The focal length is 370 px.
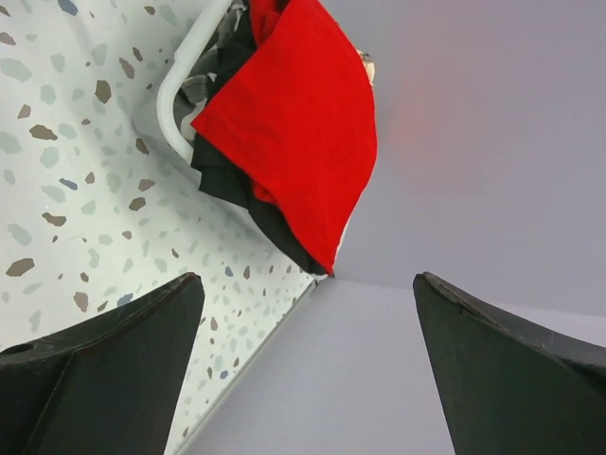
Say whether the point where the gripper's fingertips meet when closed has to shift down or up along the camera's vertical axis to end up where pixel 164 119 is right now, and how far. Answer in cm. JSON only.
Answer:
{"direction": "up", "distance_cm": 10.8}

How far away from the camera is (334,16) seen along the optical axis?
0.537 m

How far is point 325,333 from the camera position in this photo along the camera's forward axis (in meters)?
0.674

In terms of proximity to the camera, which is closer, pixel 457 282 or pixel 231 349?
pixel 231 349

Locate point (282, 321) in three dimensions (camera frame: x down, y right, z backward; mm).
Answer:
(153, -48, -645)

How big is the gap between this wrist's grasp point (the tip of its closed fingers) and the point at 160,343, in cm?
6.1

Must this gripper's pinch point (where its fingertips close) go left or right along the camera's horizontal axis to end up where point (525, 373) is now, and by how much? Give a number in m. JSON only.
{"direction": "right", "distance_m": 0.043}

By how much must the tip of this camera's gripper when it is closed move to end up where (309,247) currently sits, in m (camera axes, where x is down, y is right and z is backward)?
(-0.001, 0.000, -0.292)

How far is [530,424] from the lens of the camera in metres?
0.071

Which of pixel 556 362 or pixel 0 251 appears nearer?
pixel 556 362

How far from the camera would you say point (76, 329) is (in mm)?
89

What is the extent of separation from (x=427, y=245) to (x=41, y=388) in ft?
2.139

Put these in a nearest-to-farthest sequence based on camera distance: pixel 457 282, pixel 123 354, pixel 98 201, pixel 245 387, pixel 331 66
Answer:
pixel 123 354, pixel 98 201, pixel 331 66, pixel 245 387, pixel 457 282

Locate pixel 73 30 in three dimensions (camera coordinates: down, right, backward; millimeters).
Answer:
(-180, -211, -327)

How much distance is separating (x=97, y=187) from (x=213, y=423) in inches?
15.06

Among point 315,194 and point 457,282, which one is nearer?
point 315,194

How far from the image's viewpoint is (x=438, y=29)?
0.484m

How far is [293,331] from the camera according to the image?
2.264 ft

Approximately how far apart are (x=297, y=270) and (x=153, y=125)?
1.257ft

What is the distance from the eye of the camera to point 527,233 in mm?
565

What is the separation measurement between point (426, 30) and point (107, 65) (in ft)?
1.282

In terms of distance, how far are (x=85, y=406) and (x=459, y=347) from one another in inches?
3.62

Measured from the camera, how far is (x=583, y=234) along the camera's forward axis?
53.0cm

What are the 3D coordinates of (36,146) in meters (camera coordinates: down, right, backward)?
(-0.073, -0.230, -0.309)

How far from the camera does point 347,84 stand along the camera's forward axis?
1.460 ft

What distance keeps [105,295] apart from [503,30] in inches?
21.46

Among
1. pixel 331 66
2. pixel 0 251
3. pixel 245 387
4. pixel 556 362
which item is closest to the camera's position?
pixel 556 362
